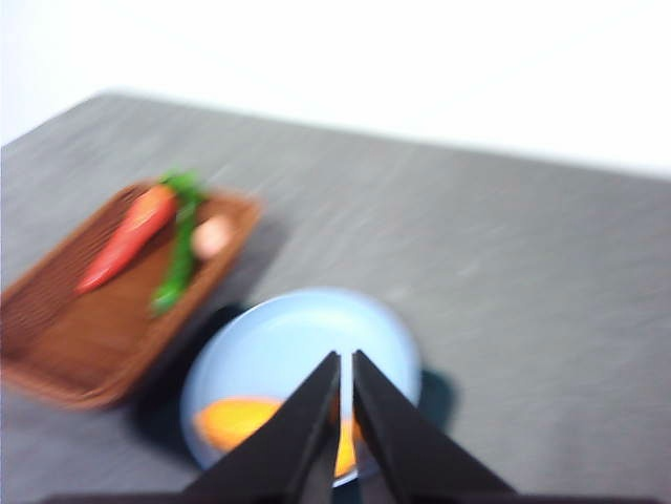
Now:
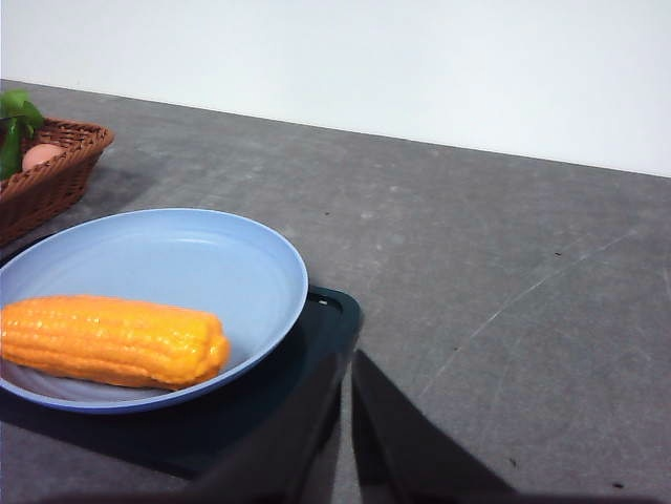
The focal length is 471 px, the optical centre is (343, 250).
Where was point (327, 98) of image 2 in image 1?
[436, 118]
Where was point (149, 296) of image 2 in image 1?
[299, 372]
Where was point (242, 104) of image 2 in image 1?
[356, 122]
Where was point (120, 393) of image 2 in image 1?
hidden
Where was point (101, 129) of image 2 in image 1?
[250, 204]
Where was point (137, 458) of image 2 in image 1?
out of view
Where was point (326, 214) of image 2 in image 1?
[431, 270]
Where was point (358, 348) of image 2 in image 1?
[453, 429]
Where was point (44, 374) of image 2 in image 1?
hidden
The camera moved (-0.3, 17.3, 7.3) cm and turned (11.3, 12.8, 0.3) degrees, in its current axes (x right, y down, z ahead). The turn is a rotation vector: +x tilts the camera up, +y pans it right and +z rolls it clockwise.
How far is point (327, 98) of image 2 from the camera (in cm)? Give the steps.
In image 1: (436, 118)
Lens distortion: small
Without the rotation = (436, 118) rotated by (-11.3, -12.8, -0.3) degrees = (328, 216)
Shift in y = 216 - 98 = 118 px
Pixels from centre = 216 - 250 = -34 px
Depth = (focal length · move down - pixels from centre · move ahead) / shift = (471 · 17.3 - (-34) · 7.3) / 118 = (8148.3 - (-248.2)) / 118 = 8396.5 / 118 = 71.2 cm
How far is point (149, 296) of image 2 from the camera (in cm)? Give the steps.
In image 1: (299, 372)
Lens distortion: small
Without the rotation = (299, 372) rotated by (-11.3, -12.8, -0.3) degrees = (181, 488)
Shift in y = 488 - 296 = 192 px
Pixels from centre = 488 - 250 = 238 px
Depth = (focal length · move down - pixels from centre · move ahead) / shift = (471 · 17.3 - 238 · 7.3) / 192 = (8148.3 - 1737.4) / 192 = 6410.9 / 192 = 33.4 cm
